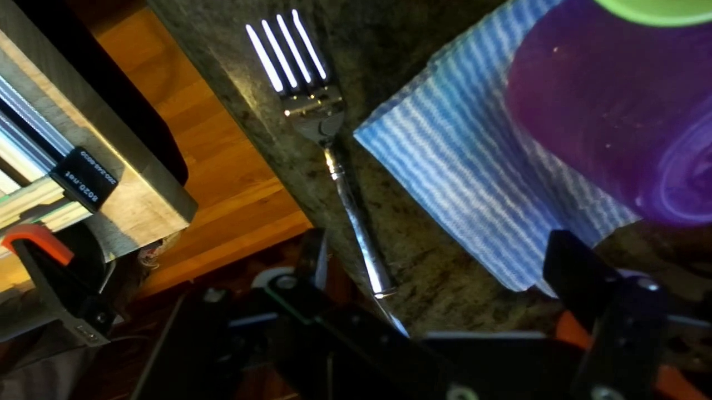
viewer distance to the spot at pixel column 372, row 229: 24.9 centimetres
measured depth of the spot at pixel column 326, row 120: 20.0 centimetres
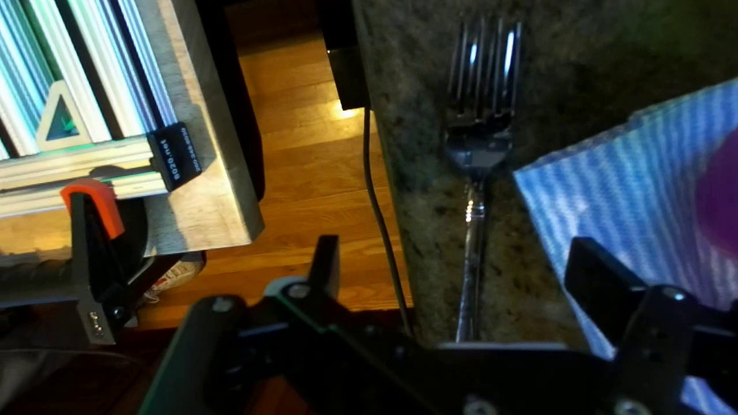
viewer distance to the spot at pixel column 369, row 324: 9.5 centimetres
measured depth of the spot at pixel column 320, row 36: 107.5 centimetres
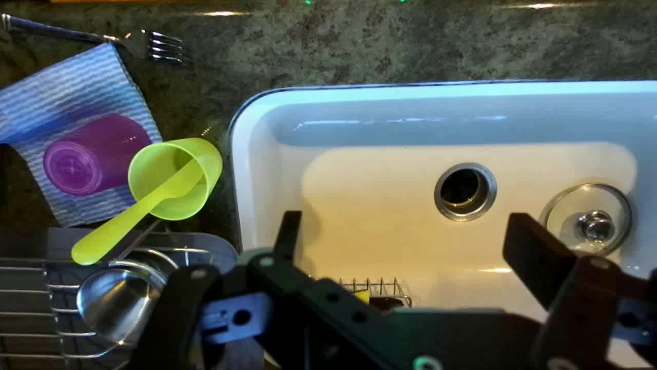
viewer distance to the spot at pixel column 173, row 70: 41.0 centimetres
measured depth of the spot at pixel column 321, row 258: 73.1 centimetres
